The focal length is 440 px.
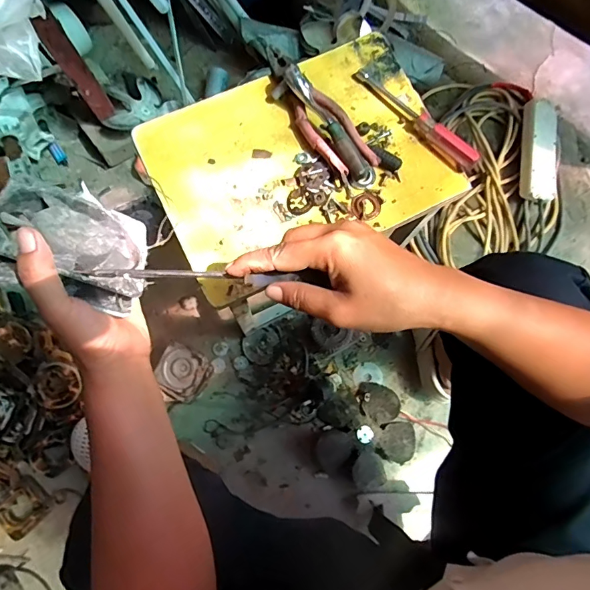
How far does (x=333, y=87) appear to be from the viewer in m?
0.529

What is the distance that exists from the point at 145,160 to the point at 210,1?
0.637 meters

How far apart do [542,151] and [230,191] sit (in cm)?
78.1

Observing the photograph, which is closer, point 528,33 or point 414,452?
point 414,452

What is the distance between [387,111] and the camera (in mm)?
524

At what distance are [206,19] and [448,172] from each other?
72.7cm

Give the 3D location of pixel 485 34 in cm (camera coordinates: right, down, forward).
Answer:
(48.7, -66.6, 110.9)

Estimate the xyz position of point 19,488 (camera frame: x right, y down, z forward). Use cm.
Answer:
(-49.8, 35.0, 80.1)

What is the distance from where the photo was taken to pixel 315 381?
82.1cm

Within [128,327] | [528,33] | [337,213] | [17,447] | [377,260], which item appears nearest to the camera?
[377,260]

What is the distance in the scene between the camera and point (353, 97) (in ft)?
1.728

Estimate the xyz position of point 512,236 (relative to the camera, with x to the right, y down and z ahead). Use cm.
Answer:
(47.3, -12.7, 94.2)

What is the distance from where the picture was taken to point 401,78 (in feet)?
1.745

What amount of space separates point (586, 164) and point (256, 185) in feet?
2.931

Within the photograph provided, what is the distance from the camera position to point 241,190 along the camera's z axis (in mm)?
497

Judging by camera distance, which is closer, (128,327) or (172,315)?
(128,327)

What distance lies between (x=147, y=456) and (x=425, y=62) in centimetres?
96.4

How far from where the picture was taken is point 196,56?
3.373 feet

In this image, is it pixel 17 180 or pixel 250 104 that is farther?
pixel 250 104

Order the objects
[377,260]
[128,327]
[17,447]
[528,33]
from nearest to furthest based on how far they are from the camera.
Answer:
[377,260] → [128,327] → [17,447] → [528,33]

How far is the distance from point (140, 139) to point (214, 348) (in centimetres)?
47.7

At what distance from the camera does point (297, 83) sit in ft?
1.603

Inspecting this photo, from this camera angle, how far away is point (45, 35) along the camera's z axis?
27.34 inches
